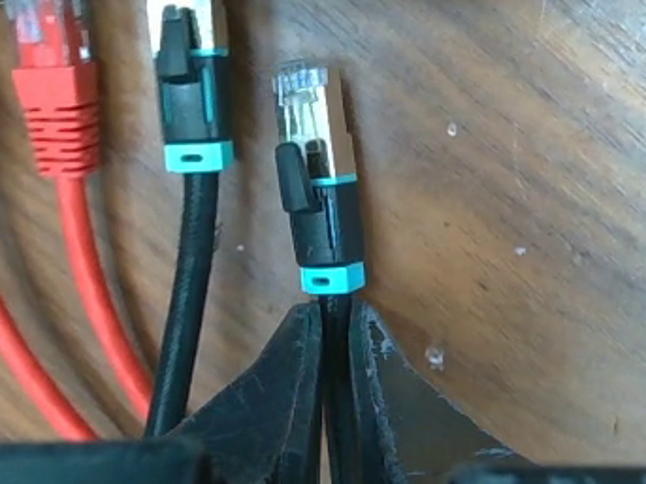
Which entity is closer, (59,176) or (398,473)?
(398,473)

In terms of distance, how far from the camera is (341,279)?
0.444 feet

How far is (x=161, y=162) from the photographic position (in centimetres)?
15.6

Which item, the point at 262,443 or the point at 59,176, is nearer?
the point at 262,443

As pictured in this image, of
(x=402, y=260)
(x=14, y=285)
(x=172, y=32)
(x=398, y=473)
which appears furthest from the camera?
(x=14, y=285)

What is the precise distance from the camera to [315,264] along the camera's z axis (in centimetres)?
13.5

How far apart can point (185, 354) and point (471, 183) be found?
6.4cm

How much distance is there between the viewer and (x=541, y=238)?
0.142m

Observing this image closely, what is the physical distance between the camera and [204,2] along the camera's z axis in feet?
0.417

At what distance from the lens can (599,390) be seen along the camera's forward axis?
5.82 inches

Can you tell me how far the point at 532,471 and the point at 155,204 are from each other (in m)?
0.134

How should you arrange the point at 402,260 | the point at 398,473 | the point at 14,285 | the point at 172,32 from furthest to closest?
the point at 14,285, the point at 402,260, the point at 172,32, the point at 398,473

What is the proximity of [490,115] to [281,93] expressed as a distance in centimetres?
3.9

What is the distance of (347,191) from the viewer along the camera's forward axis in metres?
0.134

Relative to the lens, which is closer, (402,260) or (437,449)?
(437,449)

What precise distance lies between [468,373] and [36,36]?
0.106m

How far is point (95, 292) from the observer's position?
0.511 ft

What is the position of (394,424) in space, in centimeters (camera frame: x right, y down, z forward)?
(0.9, 2.2, 8.8)

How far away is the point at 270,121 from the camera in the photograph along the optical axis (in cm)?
14.8

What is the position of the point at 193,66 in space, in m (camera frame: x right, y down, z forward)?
(-0.022, -0.030, 0.129)

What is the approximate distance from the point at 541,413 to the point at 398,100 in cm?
7.0

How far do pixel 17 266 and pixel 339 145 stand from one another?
8.6 centimetres

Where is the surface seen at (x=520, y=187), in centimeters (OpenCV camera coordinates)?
(3.8, -1.0, 14.0)
